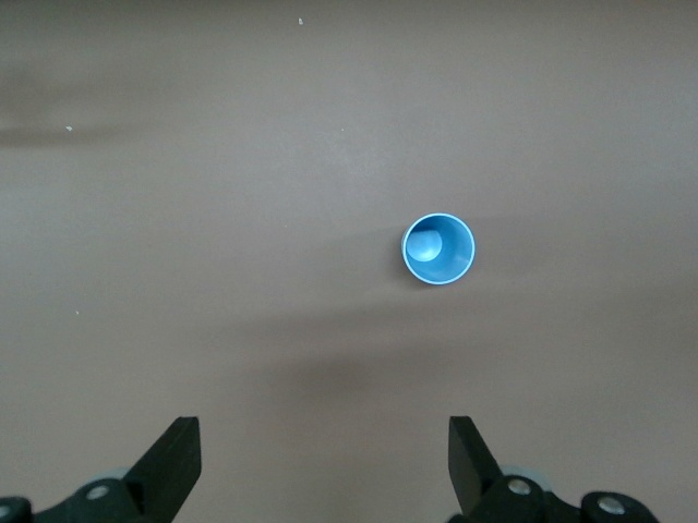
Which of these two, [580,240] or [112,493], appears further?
[580,240]

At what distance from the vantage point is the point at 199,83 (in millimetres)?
537

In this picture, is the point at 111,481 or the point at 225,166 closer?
the point at 111,481

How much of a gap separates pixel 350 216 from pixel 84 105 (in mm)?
372

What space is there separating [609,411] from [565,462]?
0.319 feet

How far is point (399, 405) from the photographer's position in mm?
597

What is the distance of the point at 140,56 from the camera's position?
53.2cm

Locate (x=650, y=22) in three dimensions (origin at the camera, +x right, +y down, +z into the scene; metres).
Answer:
(0.373, -0.305, 0.525)

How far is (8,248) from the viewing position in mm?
567

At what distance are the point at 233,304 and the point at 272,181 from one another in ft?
0.57

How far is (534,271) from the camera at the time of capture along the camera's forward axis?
0.57 meters

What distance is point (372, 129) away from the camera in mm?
545

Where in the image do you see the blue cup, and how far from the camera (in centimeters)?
(438,250), 56.3 centimeters

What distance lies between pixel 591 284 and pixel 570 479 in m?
0.29

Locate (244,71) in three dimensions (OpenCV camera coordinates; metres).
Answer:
(-0.137, -0.248, 0.535)

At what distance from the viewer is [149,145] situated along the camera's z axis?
54.8 centimetres

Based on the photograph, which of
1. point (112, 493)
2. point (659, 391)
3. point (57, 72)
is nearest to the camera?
point (112, 493)

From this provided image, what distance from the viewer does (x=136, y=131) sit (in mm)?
545
